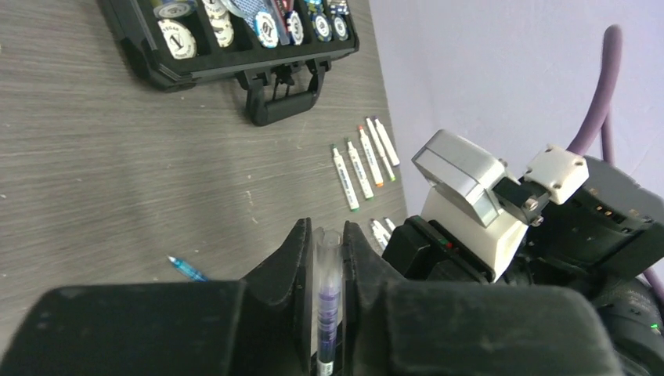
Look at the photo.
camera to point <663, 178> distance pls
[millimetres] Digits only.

478

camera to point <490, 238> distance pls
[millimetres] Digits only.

172

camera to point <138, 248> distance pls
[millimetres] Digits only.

290

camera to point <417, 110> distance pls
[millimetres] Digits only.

671

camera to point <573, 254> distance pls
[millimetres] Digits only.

204

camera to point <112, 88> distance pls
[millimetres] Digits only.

288

